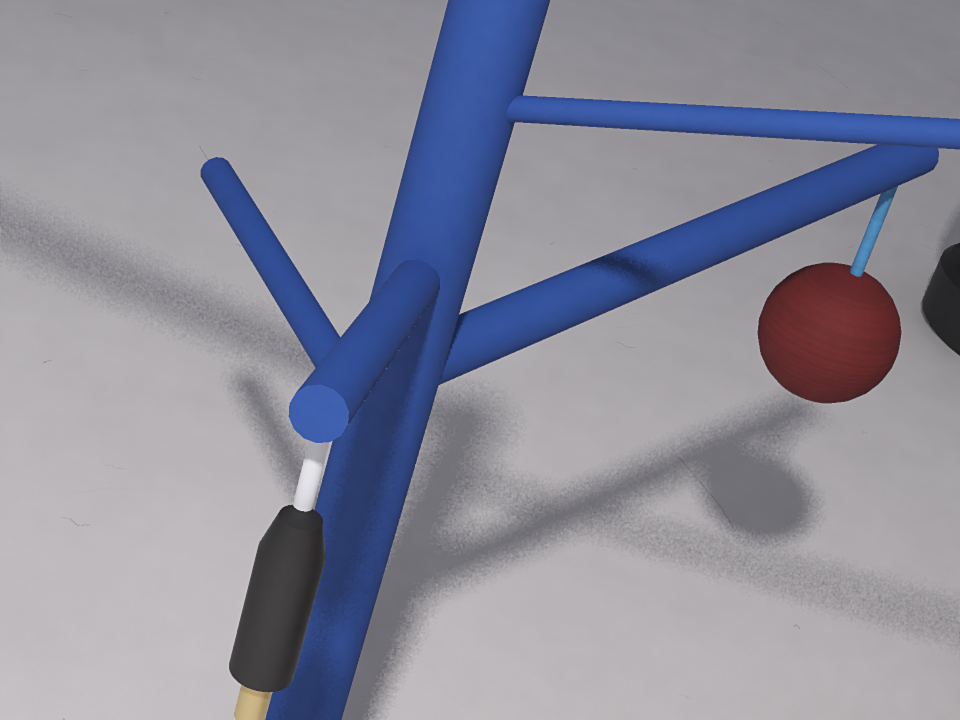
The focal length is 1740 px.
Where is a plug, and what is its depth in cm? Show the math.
Location: (277, 609)
Edges: (243, 606), (308, 622)
Apparent size = √((308 - 243)² + (622 - 606)²) = 67 px
Actual size ≈ 1.1 cm
Depth = focal length × actual size / apparent size = 1740 × 1.1 / 67 = 28.6 cm
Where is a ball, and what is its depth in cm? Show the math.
Location: (829, 333)
Edges: (763, 306), (895, 359)
Apparent size = √((895 - 763)² + (359 - 306)²) = 142 px
Actual size ≈ 3.9 cm
Depth = focal length × actual size / apparent size = 1740 × 3.9 / 142 = 47.8 cm
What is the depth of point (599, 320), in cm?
82.8
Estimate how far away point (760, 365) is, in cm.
83.1
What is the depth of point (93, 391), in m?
0.652
